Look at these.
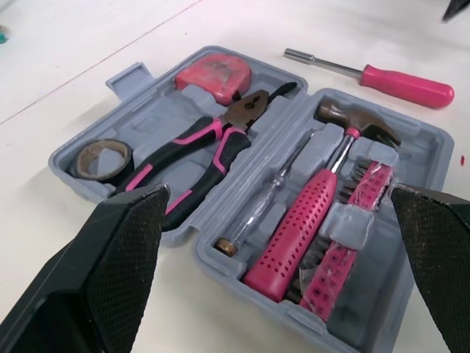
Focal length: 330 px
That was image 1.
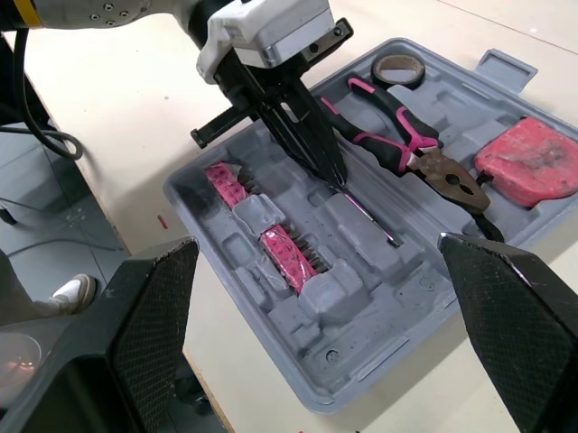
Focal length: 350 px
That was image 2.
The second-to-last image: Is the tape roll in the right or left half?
Left
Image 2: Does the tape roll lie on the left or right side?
Right
